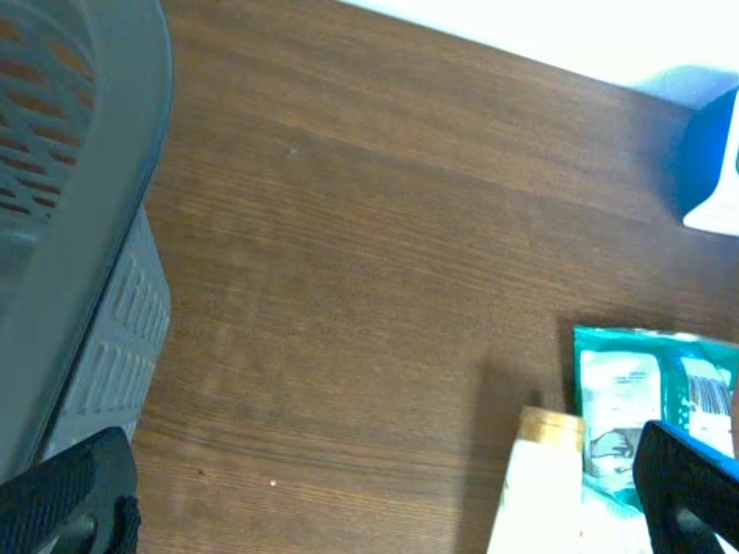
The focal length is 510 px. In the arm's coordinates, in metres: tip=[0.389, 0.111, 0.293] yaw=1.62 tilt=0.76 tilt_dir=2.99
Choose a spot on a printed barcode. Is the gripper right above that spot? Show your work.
Printed barcode: at (708, 390)
Going straight down, the gripper lands at: (311, 430)
Offset right in the image ≈ 0.312 m
Offset up in the image ≈ 0.033 m
Image right, in the arm's axes = (cos(yaw), sin(yaw)) = (cos(1.62), sin(1.62)) = (-0.049, 0.999)
Image up, in the arm's axes = (-sin(yaw), cos(yaw)) = (-0.999, -0.049)
Move = offset right × image right + offset up × image up = 0.312 × (-0.049, 0.999) + 0.033 × (-0.999, -0.049) = (-0.048, 0.310) m
Goal = tip + move = (0.389, 0.111) + (-0.048, 0.310) = (0.341, 0.421) m
Length of the move = √((-0.048)² + 0.310²) = 0.314 m
Lined up (within 0.02 m)? 0.314 ≥ 0.02, so no
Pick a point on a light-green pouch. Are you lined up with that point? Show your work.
Light-green pouch: at (653, 374)
Going straight down, the gripper lands at: (311, 430)
Offset right in the image ≈ 0.274 m
Offset up in the image ≈ 0.046 m
Image right, in the arm's axes = (cos(yaw), sin(yaw)) = (cos(1.62), sin(1.62)) = (-0.049, 0.999)
Image up, in the arm's axes = (-sin(yaw), cos(yaw)) = (-0.999, -0.049)
Move = offset right × image right + offset up × image up = 0.274 × (-0.049, 0.999) + 0.046 × (-0.999, -0.049) = (-0.059, 0.271) m
Goal = tip + move = (0.389, 0.111) + (-0.059, 0.271) = (0.330, 0.382) m
Length of the move = √((-0.059)² + 0.271²) = 0.277 m
Lined up (within 0.02 m)? 0.277 ≥ 0.02, so no
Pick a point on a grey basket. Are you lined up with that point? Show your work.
Grey basket: at (30, 71)
Going straight down, the gripper lands at: (311, 430)
Offset right in the image ≈ -0.131 m
Offset up in the image ≈ 0.142 m
Image right, in the arm's axes = (cos(yaw), sin(yaw)) = (cos(1.62), sin(1.62)) = (-0.049, 0.999)
Image up, in the arm's axes = (-sin(yaw), cos(yaw)) = (-0.999, -0.049)
Move = offset right × image right + offset up × image up = -0.131 × (-0.049, 0.999) + 0.142 × (-0.999, -0.049) = (-0.135, -0.138) m
Goal = tip + move = (0.389, 0.111) + (-0.135, -0.138) = (0.254, -0.027) m
Length of the move = √((-0.135)² + (-0.138)²) = 0.193 m
Lined up (within 0.02 m)? 0.193 ≥ 0.02, so no
